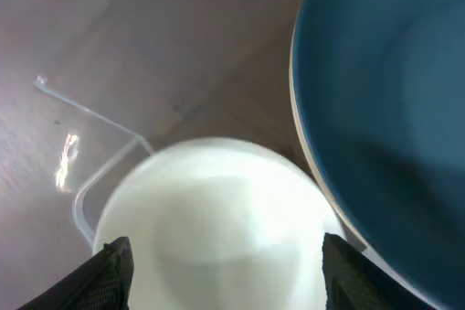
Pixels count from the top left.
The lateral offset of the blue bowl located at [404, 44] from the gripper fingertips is 9.6 centimetres to the right.
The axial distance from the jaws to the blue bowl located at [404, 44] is 9.2 centimetres.
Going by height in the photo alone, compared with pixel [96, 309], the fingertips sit higher.
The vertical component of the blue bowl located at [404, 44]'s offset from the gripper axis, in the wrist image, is 5.5 centimetres up.
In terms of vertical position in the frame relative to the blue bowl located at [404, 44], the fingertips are further down.
